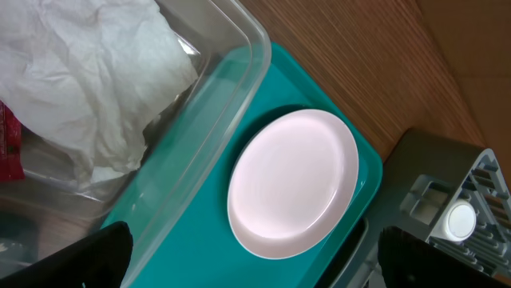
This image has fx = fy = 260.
need to line the fingers up with the plate at <293, 179>, which way, left or right? Answer: right
Approach-axis distance from fingertips to the plate at <293, 179>, please. A rough figure will do. Say it as you would aloud. Answer: eight inches
